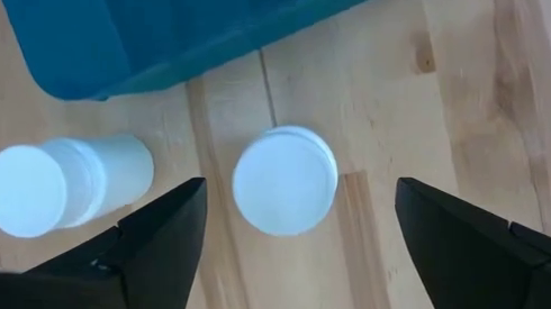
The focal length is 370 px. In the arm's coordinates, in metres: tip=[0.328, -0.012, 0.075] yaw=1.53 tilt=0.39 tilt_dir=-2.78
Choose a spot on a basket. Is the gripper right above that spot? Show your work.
Basket: at (200, 2)
Going straight down, the gripper lands at: (313, 190)
Gap right in the image ≈ -0.065 m
Gap up in the image ≈ 0.090 m
Image right, in the arm's axes = (cos(yaw), sin(yaw)) = (cos(1.53), sin(1.53)) = (0.041, 0.999)
Image up, in the arm's axes = (-sin(yaw), cos(yaw)) = (-0.999, 0.041)
Move = gap right · image right + gap up · image up = -0.065 · (0.041, 0.999) + 0.090 · (-0.999, 0.041) = (-0.093, -0.061) m
Target = tip + move = (0.328, -0.012) + (-0.093, -0.061) = (0.235, -0.073) m
Length of the move = √((-0.093)² + (-0.061)²) = 0.111 m
Lined up (within 0.02 m)? 0.111 ≥ 0.02, so no
